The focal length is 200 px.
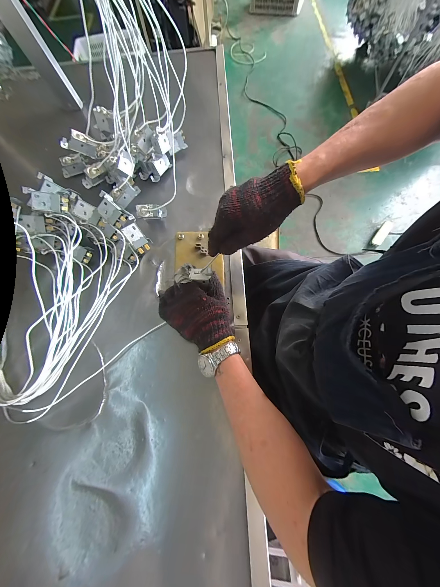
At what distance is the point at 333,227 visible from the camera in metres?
1.26

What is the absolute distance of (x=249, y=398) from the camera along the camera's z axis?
26.3 centimetres

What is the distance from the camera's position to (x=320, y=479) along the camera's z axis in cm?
21.4

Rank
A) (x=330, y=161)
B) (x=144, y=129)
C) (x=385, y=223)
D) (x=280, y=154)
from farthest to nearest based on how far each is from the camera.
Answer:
1. (x=280, y=154)
2. (x=385, y=223)
3. (x=144, y=129)
4. (x=330, y=161)

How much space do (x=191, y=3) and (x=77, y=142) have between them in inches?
76.93

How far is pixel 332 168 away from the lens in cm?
24.5

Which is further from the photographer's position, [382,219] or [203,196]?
[382,219]

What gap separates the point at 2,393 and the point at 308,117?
205.5cm

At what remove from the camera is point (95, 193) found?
0.49 metres

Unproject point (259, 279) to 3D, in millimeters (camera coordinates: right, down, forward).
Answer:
(99, -34, 508)

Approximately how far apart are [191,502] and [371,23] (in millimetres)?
2310

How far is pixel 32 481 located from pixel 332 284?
0.59m

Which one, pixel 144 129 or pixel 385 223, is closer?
pixel 144 129

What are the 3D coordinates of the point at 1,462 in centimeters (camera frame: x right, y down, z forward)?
(-33.6, 26.0, 31.0)

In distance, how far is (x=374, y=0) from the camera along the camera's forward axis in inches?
44.91

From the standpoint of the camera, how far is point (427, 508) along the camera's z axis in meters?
0.14

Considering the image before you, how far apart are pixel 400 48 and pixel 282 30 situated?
104.1 centimetres

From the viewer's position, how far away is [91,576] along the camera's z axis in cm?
27.4

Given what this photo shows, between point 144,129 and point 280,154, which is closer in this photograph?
point 144,129

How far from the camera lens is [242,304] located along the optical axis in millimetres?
386

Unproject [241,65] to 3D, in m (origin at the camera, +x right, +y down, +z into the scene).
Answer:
(0.168, -1.813, 1.597)

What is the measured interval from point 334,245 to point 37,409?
56.69 inches

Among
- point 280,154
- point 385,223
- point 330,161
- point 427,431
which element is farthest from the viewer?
point 280,154
